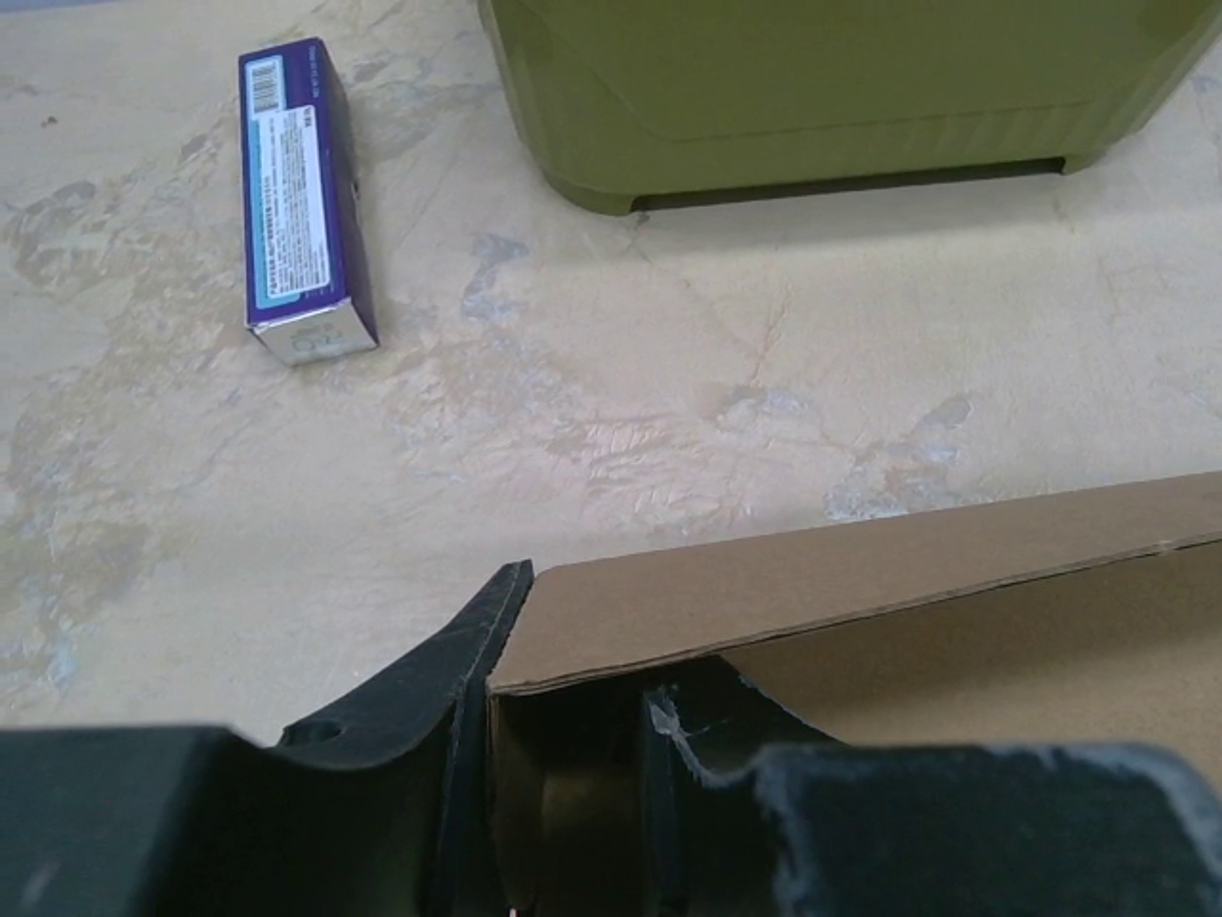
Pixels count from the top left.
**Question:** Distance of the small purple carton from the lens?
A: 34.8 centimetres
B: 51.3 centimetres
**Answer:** A

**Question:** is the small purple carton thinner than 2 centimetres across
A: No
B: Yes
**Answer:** A

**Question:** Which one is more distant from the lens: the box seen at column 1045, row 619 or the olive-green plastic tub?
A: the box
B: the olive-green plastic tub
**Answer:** B

